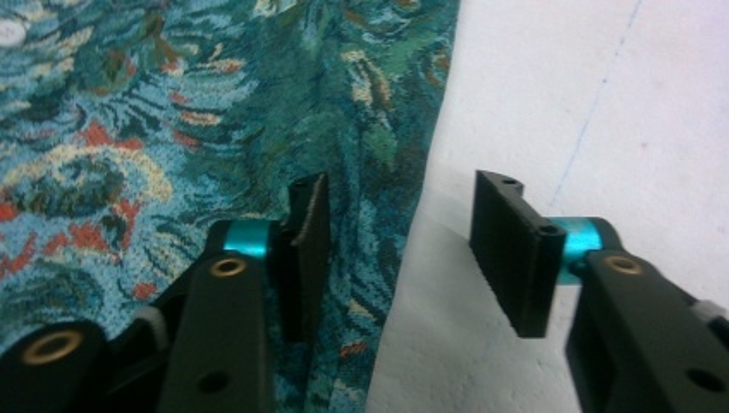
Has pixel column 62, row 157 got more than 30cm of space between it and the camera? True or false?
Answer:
false
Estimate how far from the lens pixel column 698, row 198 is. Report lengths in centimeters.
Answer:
Looks like 11.1cm.
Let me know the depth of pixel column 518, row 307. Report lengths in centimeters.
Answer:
7.7cm.
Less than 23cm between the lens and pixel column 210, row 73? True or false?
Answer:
true
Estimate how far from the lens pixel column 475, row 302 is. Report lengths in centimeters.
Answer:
The depth is 10.2cm.
